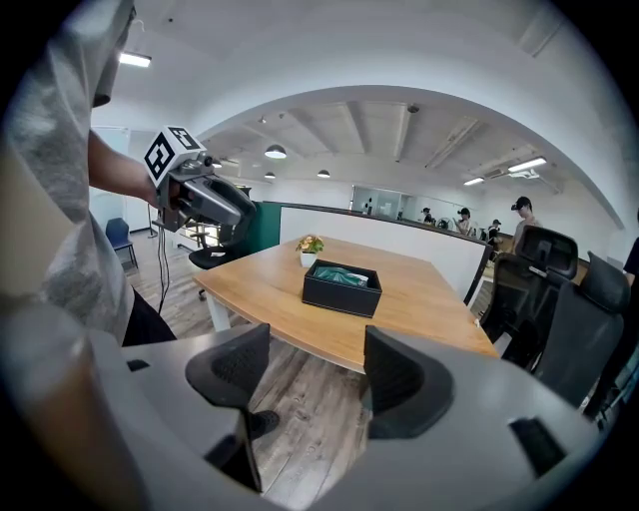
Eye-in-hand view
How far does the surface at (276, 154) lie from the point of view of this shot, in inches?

125.7

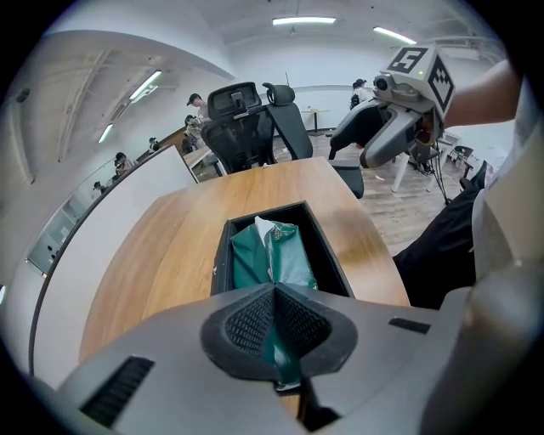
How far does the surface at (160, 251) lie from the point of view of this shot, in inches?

12.6

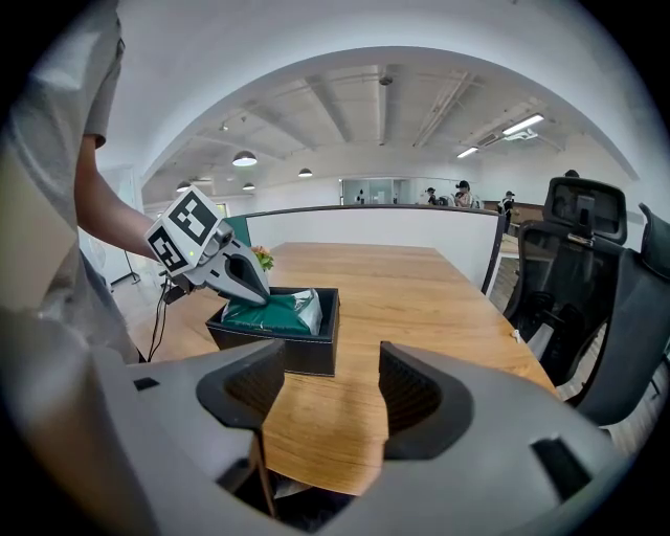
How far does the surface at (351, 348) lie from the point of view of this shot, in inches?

11.0

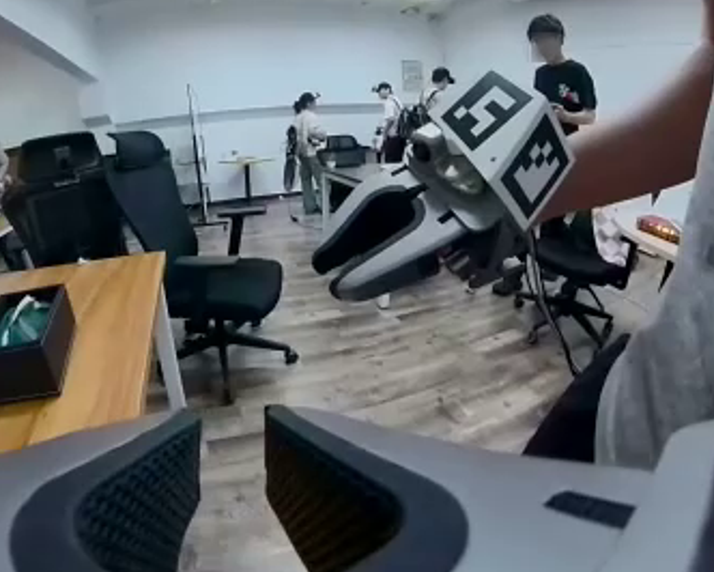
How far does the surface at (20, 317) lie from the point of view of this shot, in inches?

11.8

